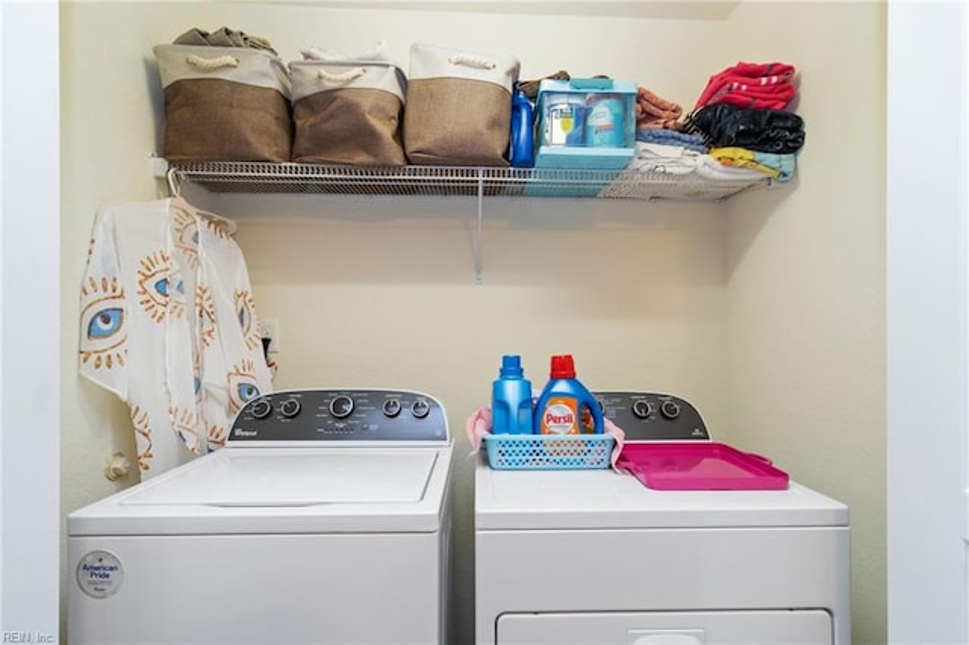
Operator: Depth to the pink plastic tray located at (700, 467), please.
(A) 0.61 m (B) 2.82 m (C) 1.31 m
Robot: C
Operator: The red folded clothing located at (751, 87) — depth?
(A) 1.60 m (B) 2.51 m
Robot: A
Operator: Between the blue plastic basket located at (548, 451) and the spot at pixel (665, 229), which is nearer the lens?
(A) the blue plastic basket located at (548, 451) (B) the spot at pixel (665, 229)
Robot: A
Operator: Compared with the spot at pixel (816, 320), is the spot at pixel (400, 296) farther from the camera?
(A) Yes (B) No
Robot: A
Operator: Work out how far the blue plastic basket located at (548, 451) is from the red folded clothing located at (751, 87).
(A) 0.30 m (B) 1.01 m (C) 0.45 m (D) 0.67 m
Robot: B
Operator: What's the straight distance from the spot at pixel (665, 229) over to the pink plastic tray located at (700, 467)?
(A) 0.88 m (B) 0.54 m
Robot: A
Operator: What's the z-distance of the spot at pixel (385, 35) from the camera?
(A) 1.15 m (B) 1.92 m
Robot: B
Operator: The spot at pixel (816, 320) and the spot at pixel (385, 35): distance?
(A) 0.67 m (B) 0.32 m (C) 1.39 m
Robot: C
